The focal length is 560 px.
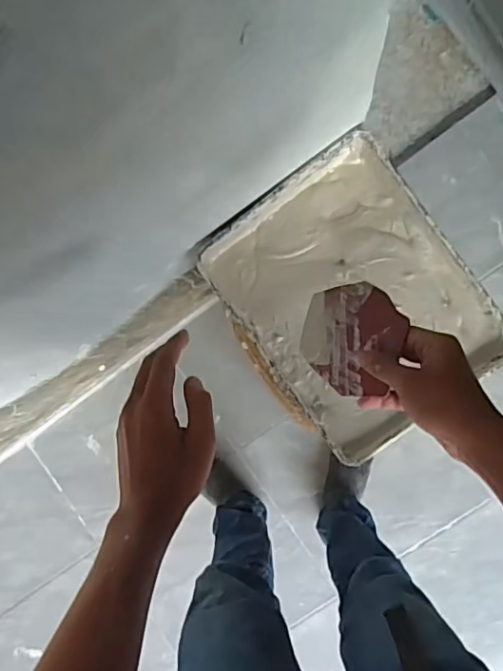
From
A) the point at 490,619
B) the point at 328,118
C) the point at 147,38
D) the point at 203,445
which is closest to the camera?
the point at 147,38

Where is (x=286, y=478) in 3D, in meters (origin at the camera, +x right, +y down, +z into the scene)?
(0.076, 0.310, 1.205)

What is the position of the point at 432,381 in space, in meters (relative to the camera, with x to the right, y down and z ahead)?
(0.137, 0.035, 0.430)

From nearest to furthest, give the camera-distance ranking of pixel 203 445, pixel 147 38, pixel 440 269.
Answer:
1. pixel 147 38
2. pixel 203 445
3. pixel 440 269

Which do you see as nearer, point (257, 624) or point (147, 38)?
point (147, 38)

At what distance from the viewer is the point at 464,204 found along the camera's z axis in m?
1.213

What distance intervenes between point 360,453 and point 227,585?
0.263 metres

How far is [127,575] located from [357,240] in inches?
21.71

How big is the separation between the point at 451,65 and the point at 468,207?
1.004ft

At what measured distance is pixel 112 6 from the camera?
0.893 feet

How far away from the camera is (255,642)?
0.652 metres

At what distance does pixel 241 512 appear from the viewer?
1094 millimetres

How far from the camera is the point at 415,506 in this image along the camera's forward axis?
4.009ft

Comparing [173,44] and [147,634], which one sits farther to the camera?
[147,634]

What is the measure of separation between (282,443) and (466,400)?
801mm

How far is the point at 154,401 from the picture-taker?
421 mm

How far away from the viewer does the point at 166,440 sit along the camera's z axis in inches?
16.28

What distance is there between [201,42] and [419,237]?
48.6 cm

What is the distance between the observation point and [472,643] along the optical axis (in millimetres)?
1164

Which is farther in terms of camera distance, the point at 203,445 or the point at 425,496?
the point at 425,496

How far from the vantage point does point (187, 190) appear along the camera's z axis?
537mm

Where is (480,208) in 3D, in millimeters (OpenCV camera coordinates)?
(480, -265, 1211)

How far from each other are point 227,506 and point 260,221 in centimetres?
61.4
